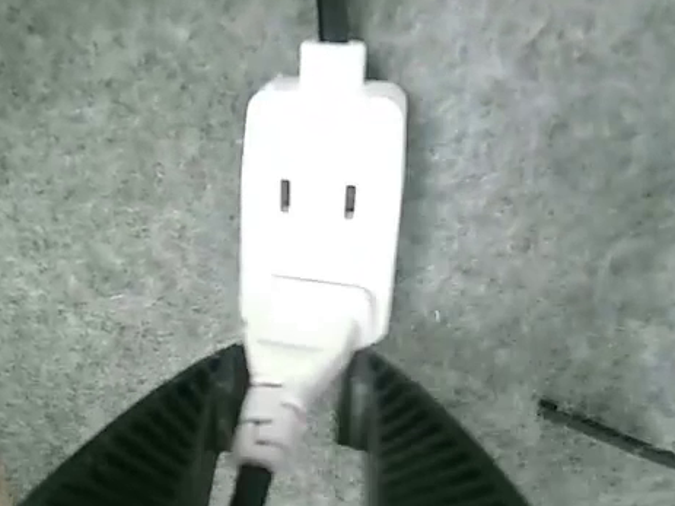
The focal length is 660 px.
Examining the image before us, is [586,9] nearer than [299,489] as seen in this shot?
Yes

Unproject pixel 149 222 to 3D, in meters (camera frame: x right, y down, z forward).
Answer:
(-0.041, -0.007, 0.143)

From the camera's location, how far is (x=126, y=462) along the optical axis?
0.093 meters

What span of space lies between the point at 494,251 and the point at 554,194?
0.017 m

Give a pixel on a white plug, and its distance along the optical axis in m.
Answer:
(268, 413), 0.118 m

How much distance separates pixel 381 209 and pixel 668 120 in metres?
0.061

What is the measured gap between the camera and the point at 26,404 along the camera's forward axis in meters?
0.166

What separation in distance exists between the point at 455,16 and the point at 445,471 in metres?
0.081

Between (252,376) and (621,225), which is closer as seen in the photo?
(252,376)

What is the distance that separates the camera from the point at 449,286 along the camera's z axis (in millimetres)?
151

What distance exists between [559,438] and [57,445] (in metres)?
0.132

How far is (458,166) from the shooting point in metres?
0.138

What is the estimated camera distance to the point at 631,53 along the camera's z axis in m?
0.128

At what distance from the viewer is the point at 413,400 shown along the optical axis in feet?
0.370

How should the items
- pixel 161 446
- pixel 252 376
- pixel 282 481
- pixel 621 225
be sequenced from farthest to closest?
pixel 282 481 > pixel 621 225 > pixel 252 376 > pixel 161 446

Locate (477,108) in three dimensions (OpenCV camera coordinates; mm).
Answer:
(28, -29, 132)

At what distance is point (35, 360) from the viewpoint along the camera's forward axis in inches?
6.30

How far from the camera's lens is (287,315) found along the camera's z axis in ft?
0.417
